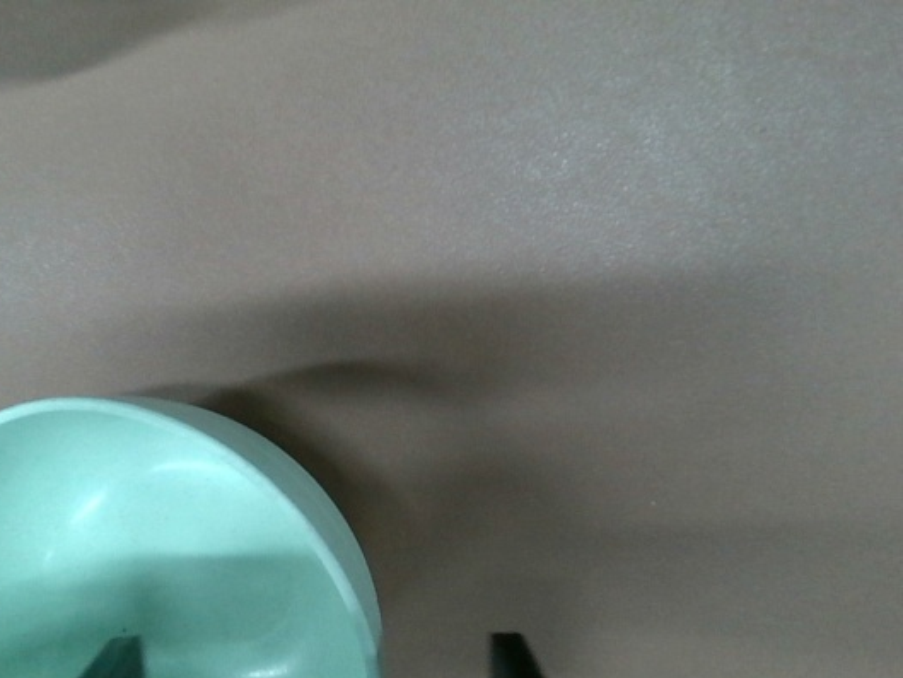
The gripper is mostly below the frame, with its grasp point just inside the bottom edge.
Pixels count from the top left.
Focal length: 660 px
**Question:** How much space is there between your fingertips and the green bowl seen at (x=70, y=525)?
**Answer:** 9.3 cm

